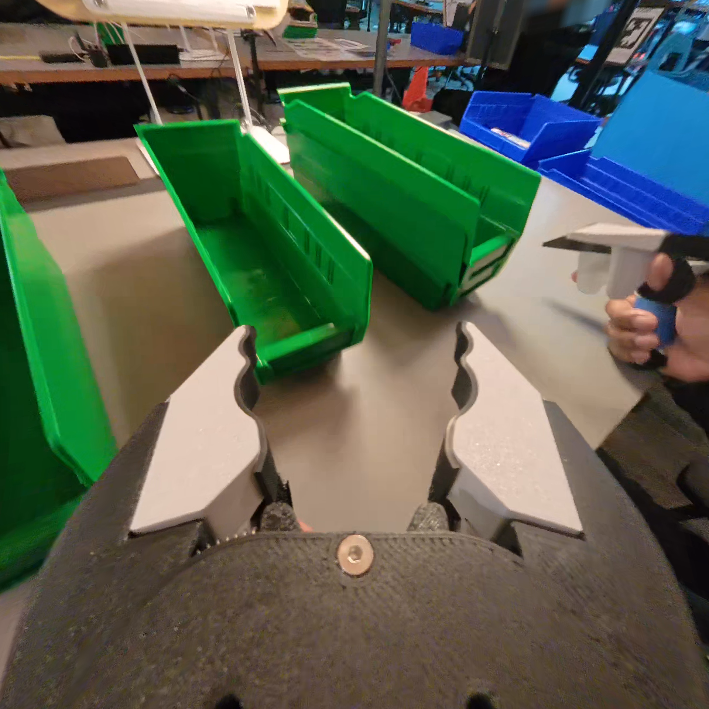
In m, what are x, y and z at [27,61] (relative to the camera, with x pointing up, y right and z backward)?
(1.052, -1.173, -1.067)

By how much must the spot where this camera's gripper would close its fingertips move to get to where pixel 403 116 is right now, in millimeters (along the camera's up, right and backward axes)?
(257, 55, -189)

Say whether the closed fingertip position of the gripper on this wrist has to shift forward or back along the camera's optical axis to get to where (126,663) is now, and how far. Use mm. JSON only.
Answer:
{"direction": "back", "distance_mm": 113}

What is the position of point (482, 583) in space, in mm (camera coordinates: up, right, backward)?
(-36, 20, -47)

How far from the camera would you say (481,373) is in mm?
97

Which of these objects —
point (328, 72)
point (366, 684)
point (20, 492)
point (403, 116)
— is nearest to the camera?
point (366, 684)

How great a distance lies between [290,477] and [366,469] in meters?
0.058

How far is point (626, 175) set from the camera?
26.29 inches

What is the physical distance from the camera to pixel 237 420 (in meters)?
0.081

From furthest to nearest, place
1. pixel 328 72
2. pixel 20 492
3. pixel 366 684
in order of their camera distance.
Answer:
pixel 328 72
pixel 20 492
pixel 366 684

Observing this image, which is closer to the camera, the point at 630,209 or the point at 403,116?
the point at 403,116

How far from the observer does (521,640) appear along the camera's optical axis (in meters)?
0.041

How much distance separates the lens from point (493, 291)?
14.67 inches

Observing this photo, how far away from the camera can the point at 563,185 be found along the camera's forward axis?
1.983 ft

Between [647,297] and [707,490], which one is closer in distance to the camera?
[647,297]

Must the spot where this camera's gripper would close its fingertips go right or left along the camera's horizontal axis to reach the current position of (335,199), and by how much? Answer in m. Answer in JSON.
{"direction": "left", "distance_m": 0.024}

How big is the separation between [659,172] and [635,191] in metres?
0.056

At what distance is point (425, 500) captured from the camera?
0.719 ft

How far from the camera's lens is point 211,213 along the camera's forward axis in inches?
15.31

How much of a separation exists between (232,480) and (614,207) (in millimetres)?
761

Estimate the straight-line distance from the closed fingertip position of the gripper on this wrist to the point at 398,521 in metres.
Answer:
0.149

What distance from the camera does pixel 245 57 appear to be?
4.538ft

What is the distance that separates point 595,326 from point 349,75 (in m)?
2.130

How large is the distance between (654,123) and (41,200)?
1.112 metres

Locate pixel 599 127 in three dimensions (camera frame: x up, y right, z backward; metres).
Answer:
(0.600, 0.648, -0.786)

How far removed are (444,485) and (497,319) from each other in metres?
0.314

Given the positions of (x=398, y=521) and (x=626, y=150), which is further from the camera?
(x=626, y=150)
